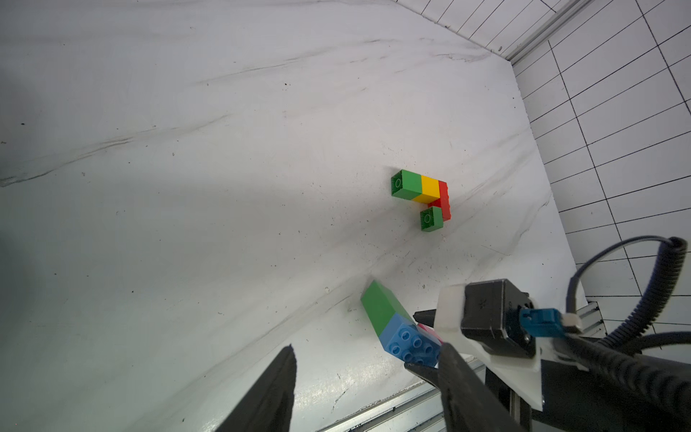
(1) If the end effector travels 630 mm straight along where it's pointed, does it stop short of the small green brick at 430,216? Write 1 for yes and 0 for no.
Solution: 0
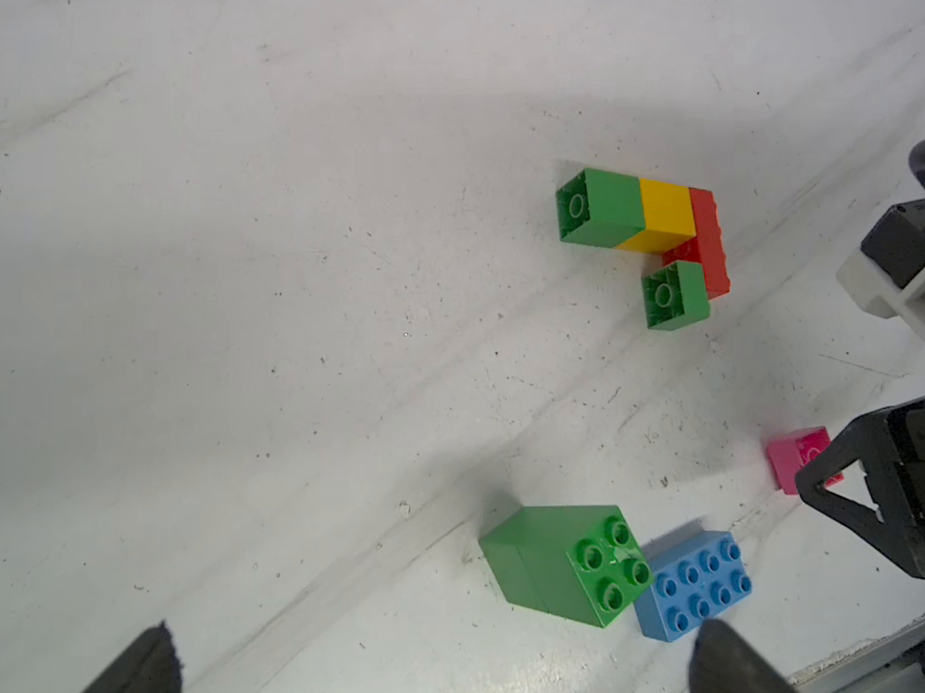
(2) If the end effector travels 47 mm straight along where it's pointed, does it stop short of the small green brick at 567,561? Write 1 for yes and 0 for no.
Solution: 1
